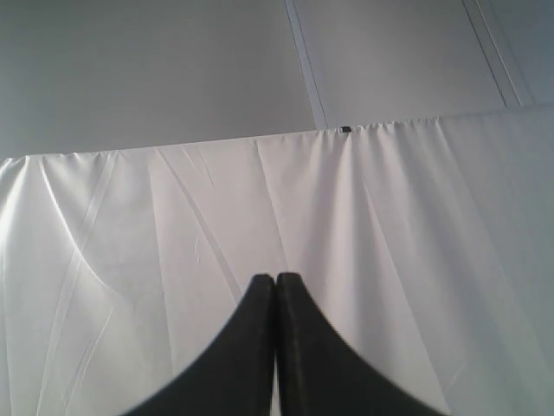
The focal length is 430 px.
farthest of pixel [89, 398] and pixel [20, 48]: pixel [20, 48]
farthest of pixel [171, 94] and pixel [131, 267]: pixel [171, 94]
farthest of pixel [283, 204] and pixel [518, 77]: pixel [518, 77]
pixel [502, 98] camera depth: 54.3 inches
